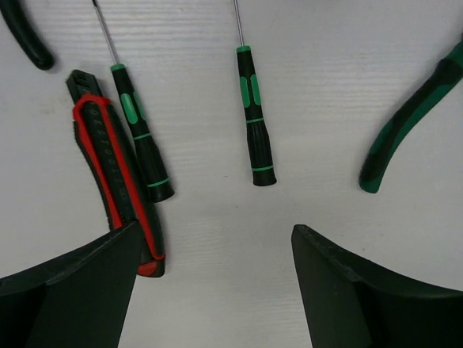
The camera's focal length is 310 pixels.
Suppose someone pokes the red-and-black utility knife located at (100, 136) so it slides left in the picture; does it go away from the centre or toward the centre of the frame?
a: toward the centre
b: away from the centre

b

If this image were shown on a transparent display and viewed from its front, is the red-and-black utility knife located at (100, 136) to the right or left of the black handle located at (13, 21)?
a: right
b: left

a

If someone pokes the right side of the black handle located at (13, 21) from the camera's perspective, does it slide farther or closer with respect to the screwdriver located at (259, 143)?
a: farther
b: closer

a

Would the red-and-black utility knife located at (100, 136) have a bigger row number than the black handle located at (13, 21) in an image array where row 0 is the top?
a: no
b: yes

b

